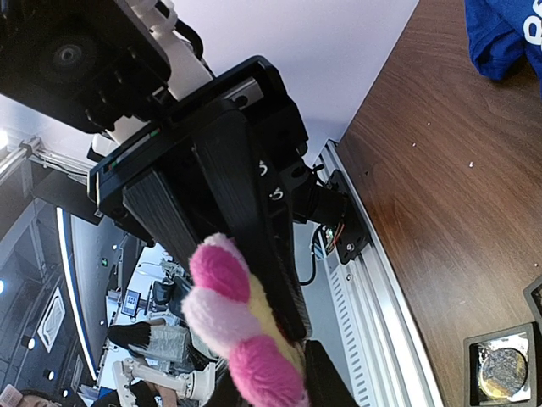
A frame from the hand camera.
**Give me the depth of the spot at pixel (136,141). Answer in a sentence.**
The range from the camera to the spot at pixel (136,141) is 11.1 centimetres.

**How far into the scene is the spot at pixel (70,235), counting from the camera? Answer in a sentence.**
Relative to the camera, the spot at pixel (70,235) sits at a depth of 367.0 centimetres.

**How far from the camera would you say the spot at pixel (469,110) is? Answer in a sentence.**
The spot at pixel (469,110) has a depth from the camera of 28.1 centimetres.

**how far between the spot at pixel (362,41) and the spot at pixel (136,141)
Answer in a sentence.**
The actual distance between the spot at pixel (362,41) and the spot at pixel (136,141) is close to 52.7 centimetres.

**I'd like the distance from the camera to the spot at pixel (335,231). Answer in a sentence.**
Looking through the camera, the spot at pixel (335,231) is about 47.7 centimetres away.

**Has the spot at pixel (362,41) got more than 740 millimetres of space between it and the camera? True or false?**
false

